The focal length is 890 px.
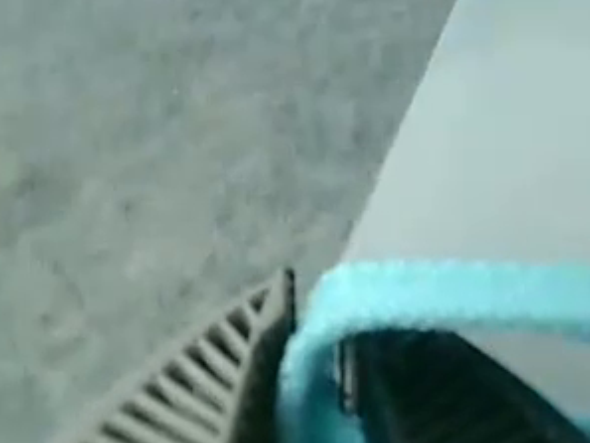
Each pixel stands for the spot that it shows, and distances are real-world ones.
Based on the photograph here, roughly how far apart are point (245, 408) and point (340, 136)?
0.490ft

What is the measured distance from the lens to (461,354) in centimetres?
11.0

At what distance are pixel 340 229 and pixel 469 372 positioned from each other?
0.394 feet

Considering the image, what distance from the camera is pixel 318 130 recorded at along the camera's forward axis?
24.4 cm

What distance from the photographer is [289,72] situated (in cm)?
25.8

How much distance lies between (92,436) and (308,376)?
0.028m

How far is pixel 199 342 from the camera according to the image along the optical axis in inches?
4.40

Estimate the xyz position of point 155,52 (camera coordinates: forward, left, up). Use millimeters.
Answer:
(272, 41, 51)

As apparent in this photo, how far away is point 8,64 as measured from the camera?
28.0 cm

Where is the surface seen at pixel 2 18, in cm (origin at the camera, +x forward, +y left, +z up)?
(29.2, 9.2, 6.4)

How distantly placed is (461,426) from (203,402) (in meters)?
0.028

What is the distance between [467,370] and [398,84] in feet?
0.500

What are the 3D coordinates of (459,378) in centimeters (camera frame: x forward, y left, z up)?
(10.5, -1.9, -1.8)

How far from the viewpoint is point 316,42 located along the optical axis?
26.3 cm

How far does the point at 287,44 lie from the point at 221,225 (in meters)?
0.064

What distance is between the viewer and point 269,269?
0.224m

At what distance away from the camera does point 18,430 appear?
21.4cm

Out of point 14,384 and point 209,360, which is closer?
point 209,360

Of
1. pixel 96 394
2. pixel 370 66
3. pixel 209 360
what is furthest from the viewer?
pixel 370 66

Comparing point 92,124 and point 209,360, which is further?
point 92,124

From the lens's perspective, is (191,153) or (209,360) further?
(191,153)

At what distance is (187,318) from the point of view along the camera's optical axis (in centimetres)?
22.0

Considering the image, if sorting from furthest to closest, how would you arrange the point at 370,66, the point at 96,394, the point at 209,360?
the point at 370,66 → the point at 96,394 → the point at 209,360
